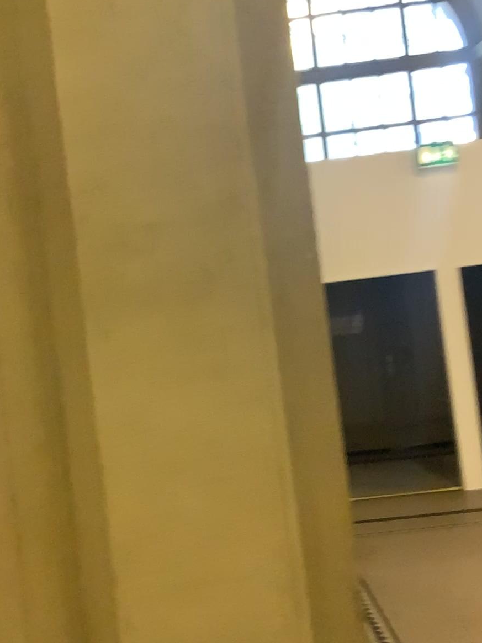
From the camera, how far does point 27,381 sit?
2.63m

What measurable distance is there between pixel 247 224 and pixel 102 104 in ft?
1.84

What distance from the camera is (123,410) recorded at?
256 centimetres

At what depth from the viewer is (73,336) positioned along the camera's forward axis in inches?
101

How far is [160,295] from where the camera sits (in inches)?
102

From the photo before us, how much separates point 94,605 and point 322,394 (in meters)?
0.98

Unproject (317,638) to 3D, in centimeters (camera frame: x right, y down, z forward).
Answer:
(24, 99, 280)

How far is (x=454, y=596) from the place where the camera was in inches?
194

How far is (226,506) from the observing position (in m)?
2.62

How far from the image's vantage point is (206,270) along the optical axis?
2.63 metres

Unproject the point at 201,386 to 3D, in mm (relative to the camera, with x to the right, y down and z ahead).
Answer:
(-116, 191, 2618)

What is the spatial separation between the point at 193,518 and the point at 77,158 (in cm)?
111

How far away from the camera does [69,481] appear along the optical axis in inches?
103

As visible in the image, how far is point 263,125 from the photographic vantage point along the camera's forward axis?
2.84 meters

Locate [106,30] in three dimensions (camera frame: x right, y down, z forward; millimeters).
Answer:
(-398, -864, 2595)
